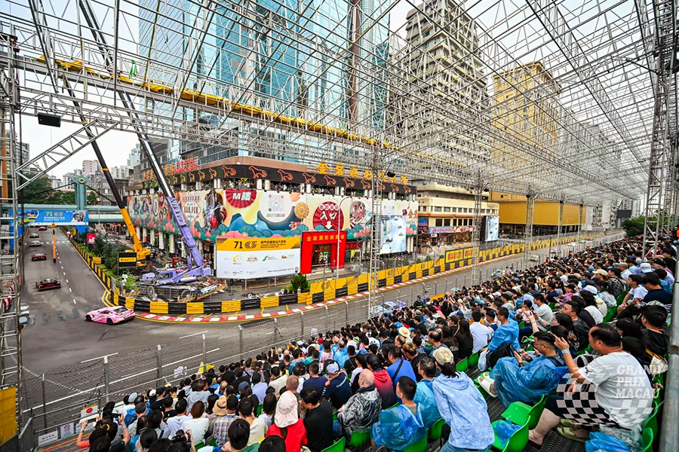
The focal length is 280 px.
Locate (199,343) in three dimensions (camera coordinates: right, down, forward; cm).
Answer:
(-530, 447, 1071)

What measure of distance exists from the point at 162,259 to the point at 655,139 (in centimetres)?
3432

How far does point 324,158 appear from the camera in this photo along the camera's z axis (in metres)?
15.0

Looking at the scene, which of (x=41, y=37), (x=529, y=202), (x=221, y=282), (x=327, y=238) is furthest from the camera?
(x=529, y=202)

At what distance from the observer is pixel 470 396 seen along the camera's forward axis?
2.54m

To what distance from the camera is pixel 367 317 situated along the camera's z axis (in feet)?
44.1

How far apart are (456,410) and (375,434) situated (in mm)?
890

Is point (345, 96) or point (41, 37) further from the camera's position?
point (345, 96)

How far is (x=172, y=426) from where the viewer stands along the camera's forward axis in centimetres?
367

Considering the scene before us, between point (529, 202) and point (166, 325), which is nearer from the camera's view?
point (166, 325)

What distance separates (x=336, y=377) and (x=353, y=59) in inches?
362

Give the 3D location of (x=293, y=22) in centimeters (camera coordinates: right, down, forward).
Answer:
(-116, -507, 705)

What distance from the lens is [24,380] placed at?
312 inches

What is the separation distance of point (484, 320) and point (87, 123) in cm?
1248

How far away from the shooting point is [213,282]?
1775 cm

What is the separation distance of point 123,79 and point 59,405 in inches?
433

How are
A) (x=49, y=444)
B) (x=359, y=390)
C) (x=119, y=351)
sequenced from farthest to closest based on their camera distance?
(x=119, y=351), (x=49, y=444), (x=359, y=390)

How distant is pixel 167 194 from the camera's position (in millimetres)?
18281

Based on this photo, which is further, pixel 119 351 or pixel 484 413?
pixel 119 351

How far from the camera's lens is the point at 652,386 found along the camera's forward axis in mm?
2324

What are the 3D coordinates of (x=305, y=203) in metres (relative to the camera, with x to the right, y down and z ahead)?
(-2.54, -1.74, 21.41)

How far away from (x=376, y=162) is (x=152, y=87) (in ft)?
32.4

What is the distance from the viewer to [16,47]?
747 centimetres
